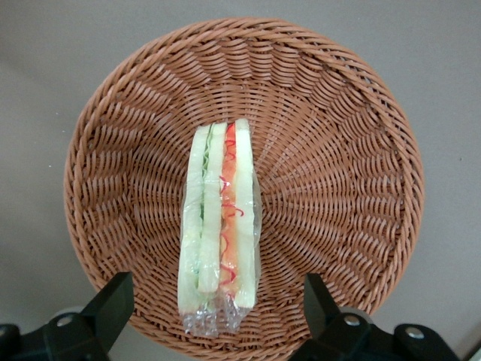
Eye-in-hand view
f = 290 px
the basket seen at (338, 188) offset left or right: right: 10.2 cm
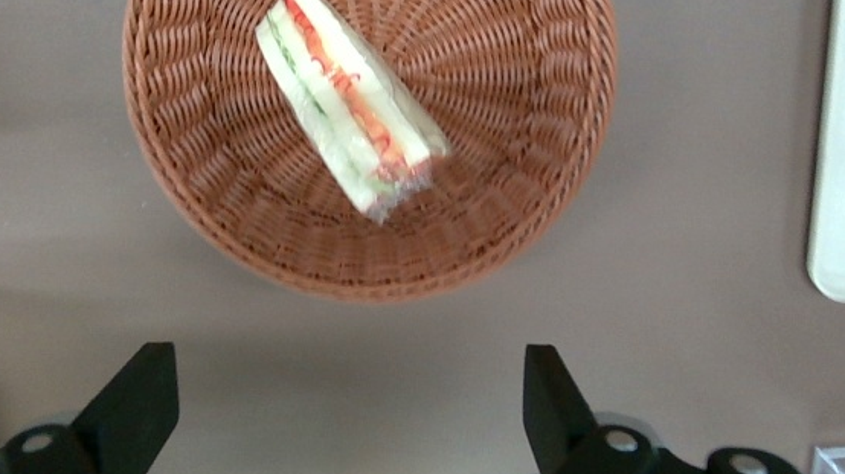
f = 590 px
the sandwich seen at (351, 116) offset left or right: left: 1.2 cm
